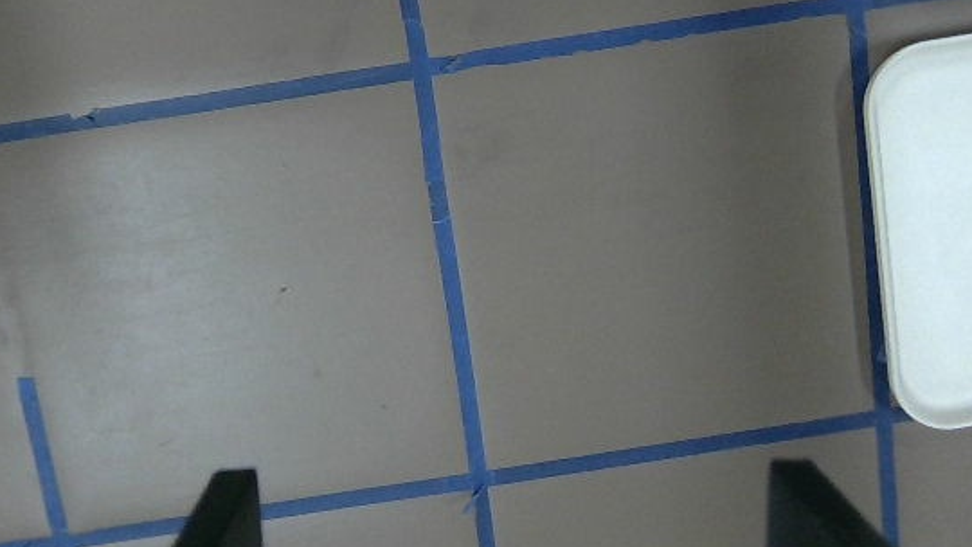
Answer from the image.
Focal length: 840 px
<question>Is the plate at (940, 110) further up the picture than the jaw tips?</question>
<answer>Yes.</answer>
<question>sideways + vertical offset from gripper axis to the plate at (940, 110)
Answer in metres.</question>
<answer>Right: 0.261 m, then up: 0.063 m.</answer>
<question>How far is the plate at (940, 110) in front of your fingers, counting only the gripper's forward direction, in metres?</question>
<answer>0.313 m.</answer>
